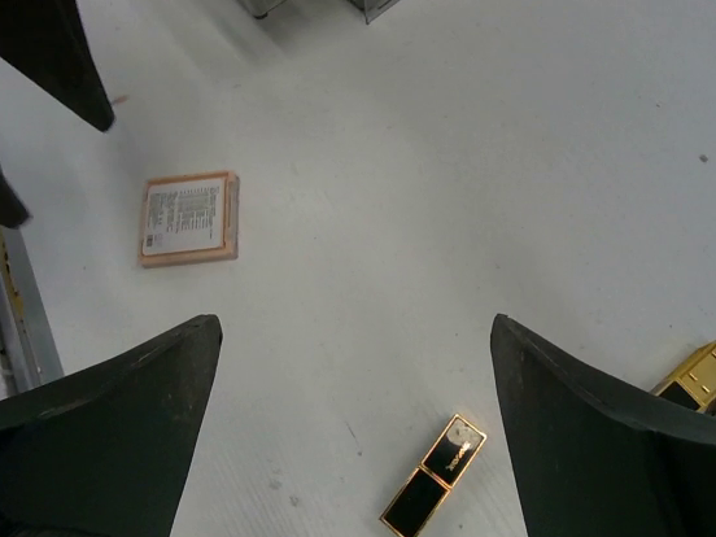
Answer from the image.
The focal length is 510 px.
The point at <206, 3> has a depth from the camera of 48.0 centimetres.
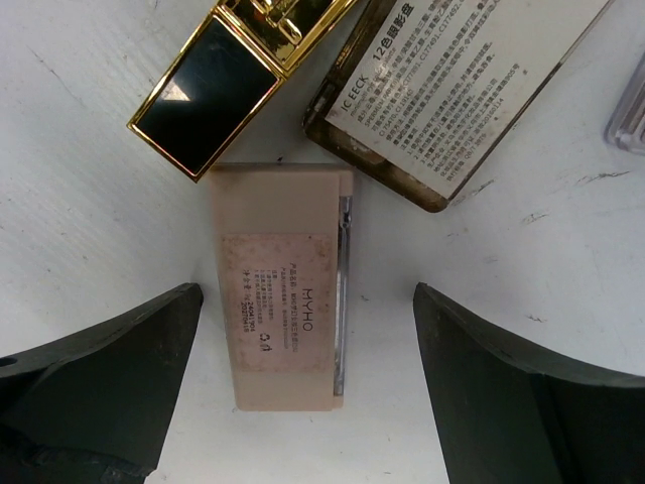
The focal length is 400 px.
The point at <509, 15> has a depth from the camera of 9.8 centimetres.
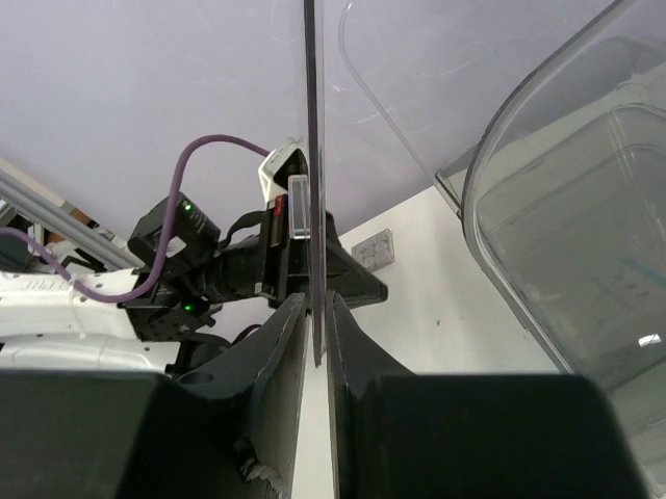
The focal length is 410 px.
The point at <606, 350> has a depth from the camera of 34.2 centimetres.
